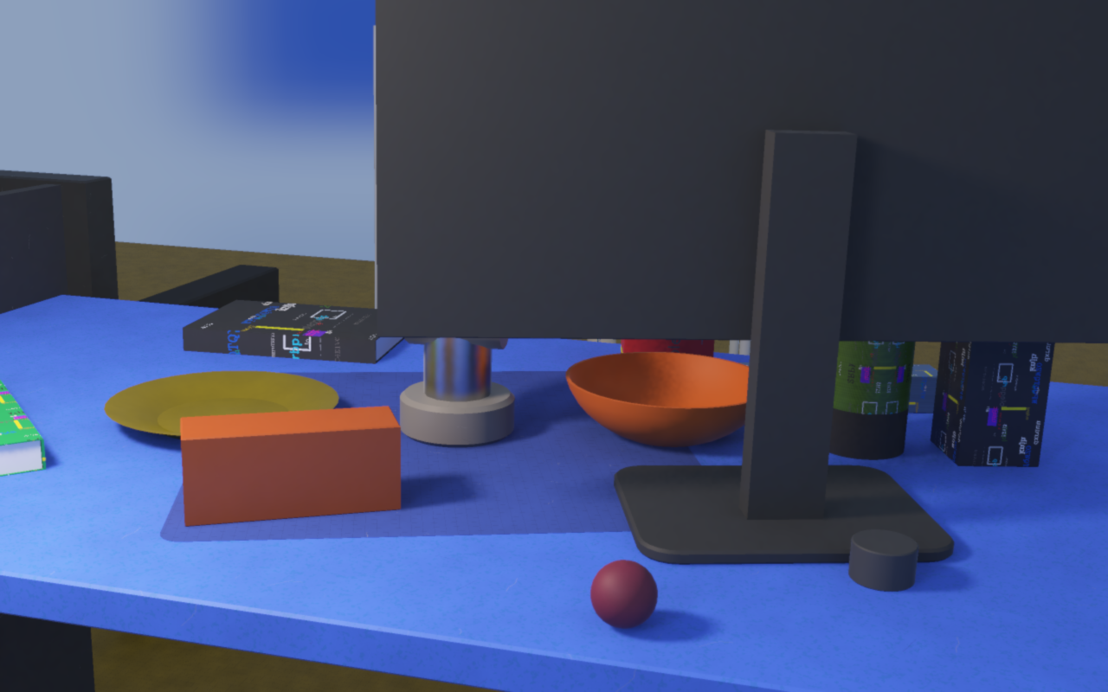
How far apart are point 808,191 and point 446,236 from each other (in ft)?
0.795

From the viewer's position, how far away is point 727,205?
844 mm

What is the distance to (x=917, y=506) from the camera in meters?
0.909

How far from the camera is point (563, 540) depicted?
855 millimetres

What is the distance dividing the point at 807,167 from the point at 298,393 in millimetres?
539

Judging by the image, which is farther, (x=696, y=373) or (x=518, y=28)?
(x=696, y=373)

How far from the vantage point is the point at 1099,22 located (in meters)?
0.834

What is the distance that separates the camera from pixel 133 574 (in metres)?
0.781

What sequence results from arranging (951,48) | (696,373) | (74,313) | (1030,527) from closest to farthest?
(951,48) → (1030,527) → (696,373) → (74,313)

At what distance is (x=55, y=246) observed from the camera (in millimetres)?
1543

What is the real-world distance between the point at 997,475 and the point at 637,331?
358 millimetres

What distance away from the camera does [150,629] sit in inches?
29.98

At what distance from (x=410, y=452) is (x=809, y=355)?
0.350 meters

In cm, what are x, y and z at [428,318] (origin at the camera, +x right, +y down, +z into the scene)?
(-8.5, -1.9, 84.5)

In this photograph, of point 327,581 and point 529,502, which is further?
point 529,502

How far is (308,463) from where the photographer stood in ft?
2.853

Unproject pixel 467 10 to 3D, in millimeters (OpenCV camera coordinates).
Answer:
(-56, -216, 797)

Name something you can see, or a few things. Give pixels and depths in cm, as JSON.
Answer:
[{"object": "cylinder", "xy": [883, 560], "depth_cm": 78.4}, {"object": "monitor", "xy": [747, 211], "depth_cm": 84.6}]
